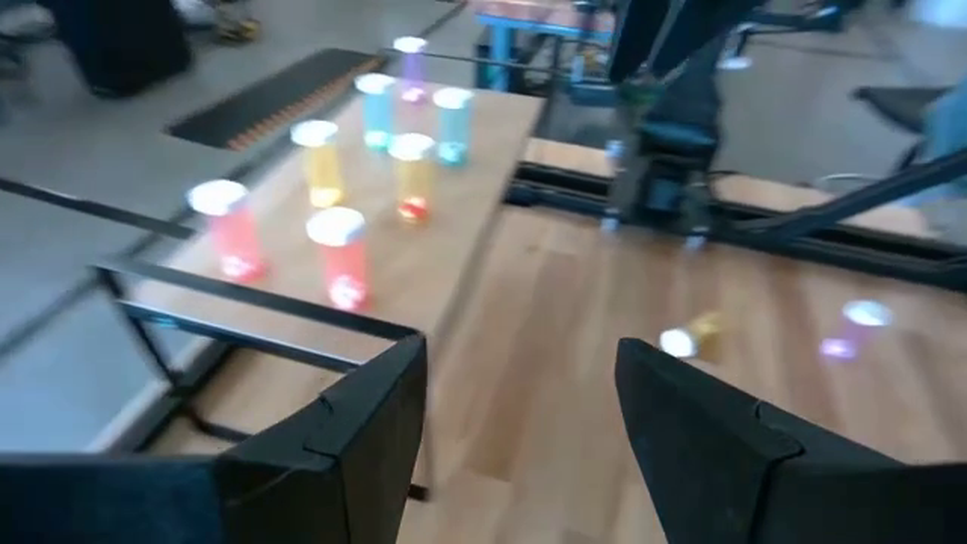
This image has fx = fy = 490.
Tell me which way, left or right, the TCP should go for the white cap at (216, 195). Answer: Confirmed: left.
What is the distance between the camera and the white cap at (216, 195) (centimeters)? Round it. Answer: About 28 centimeters.
